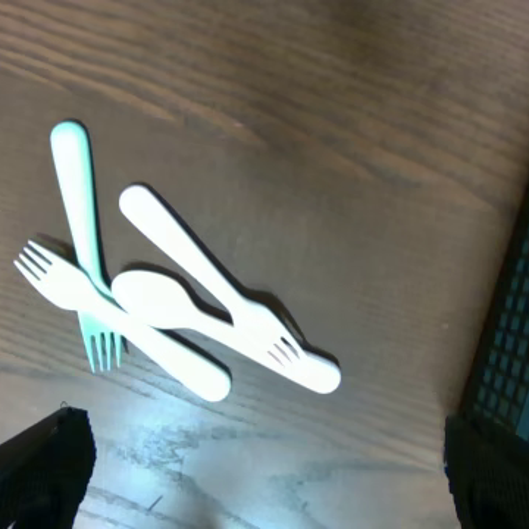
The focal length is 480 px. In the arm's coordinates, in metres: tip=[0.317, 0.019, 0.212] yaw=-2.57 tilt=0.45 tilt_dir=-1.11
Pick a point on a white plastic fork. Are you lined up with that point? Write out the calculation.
White plastic fork: pixel (257, 325)
Where the gripper would land: (243, 316)
Error right in the image ≈ 0.010 m
Error up in the image ≈ -0.005 m
Image right, in the arm's axes = (cos(yaw), sin(yaw)) = (cos(-2.57), sin(-2.57)) = (-0.841, -0.541)
Image up, in the arm's axes = (-sin(yaw), cos(yaw)) = (0.541, -0.841)
Move = error right × image right + error up × image up = 0.010 × (-0.841, -0.541) + (-0.005) × (0.541, -0.841) = (-0.011, -0.001) m
Target = tip + move = (0.317, 0.019) + (-0.011, -0.001) = (0.306, 0.018) m
Length of the move = √((-0.011)² + (-0.001)²) = 0.011 m
Lined up (within 0.02 m)? 0.011 < 0.02, so yes
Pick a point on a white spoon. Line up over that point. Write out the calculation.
White spoon: pixel (150, 294)
Where the gripper would land: (243, 316)
Error right in the image ≈ -0.059 m
Error up in the image ≈ 0.013 m
Image right, in the arm's axes = (cos(yaw), sin(yaw)) = (cos(-2.57), sin(-2.57)) = (-0.841, -0.541)
Image up, in the arm's axes = (-sin(yaw), cos(yaw)) = (0.541, -0.841)
Move = error right × image right + error up × image up = -0.059 × (-0.841, -0.541) + 0.013 × (0.541, -0.841) = (0.057, 0.021) m
Target = tip + move = (0.317, 0.019) + (0.057, 0.021) = (0.374, 0.040) m
Length of the move = √(0.057² + 0.021²) = 0.061 m
Lined up to begin with (within 0.02 m)? 0.061 ≥ 0.02, so no
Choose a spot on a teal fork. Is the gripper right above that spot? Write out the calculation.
Teal fork: pixel (69, 134)
Where the gripper would land: (243, 316)
Error right in the image ≈ -0.112 m
Error up in the image ≈ 0.114 m
Image right, in the arm's axes = (cos(yaw), sin(yaw)) = (cos(-2.57), sin(-2.57)) = (-0.841, -0.541)
Image up, in the arm's axes = (-sin(yaw), cos(yaw)) = (0.541, -0.841)
Move = error right × image right + error up × image up = -0.112 × (-0.841, -0.541) + 0.114 × (0.541, -0.841) = (0.156, -0.035) m
Target = tip + move = (0.317, 0.019) + (0.156, -0.035) = (0.473, -0.016) m
Length of the move = √(0.156² + (-0.035)²) = 0.160 m
Lined up (within 0.02 m)? 0.160 ≥ 0.02, so no
